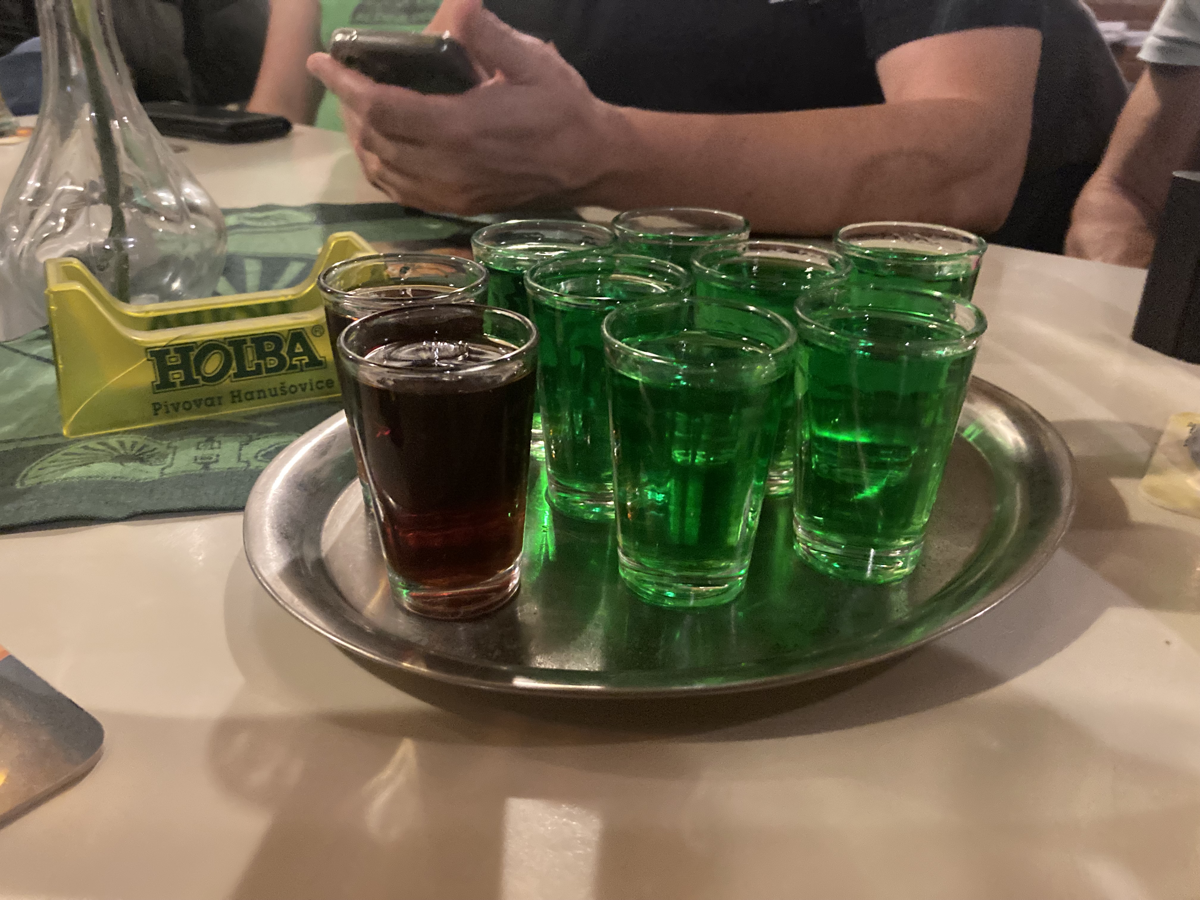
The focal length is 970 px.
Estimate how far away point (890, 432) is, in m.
0.227
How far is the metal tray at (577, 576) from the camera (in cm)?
29.0
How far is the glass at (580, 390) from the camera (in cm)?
27.5
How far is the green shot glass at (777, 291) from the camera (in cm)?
28.8
